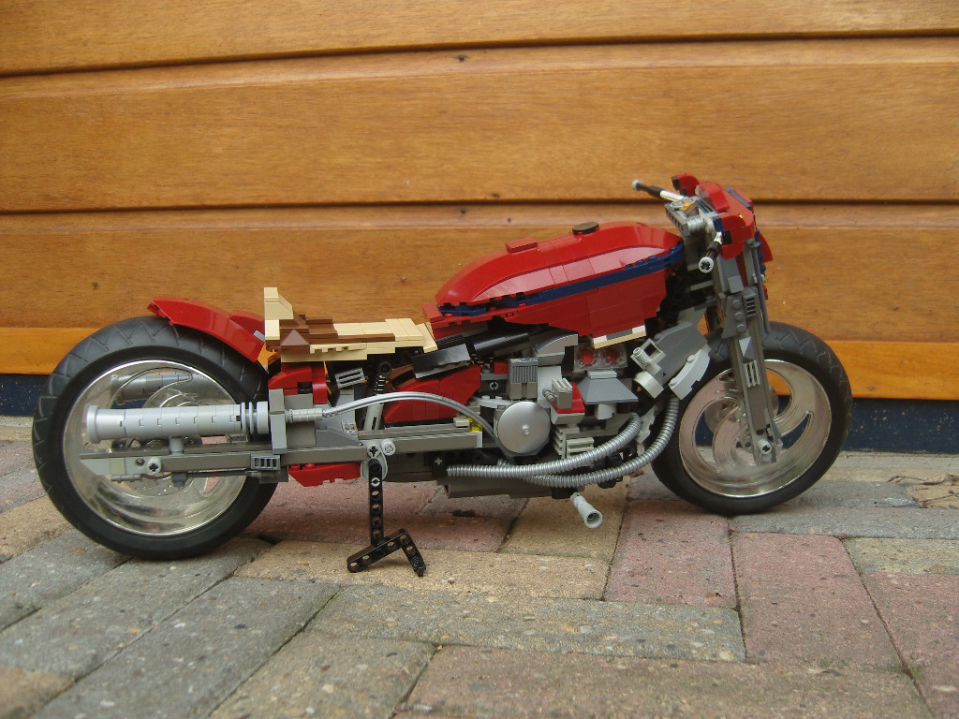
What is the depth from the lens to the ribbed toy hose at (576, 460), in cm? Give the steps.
Edge pixels: (447, 476), (680, 404)
Physical span parallel to the image plane ≈ 14.8 cm
Span in pixels = sqrt((680 - 447)^2 + (476 - 404)^2) = 244 px
Focal length ≈ 940 px
Depth = focal length * physical span / span in pixels = 940 * 14.8 / 244 = 57.0 cm
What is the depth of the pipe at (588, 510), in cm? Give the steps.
Edge pixels: (569, 497), (600, 526)
Physical span parallel to the image plane ≈ 2.5 cm
Span in pixels = sqrt((600 - 569)^2 + (526 - 497)^2) = 42 px
Depth = focal length * physical span / span in pixels = 940 * 2.5 / 42 = 56.0 cm
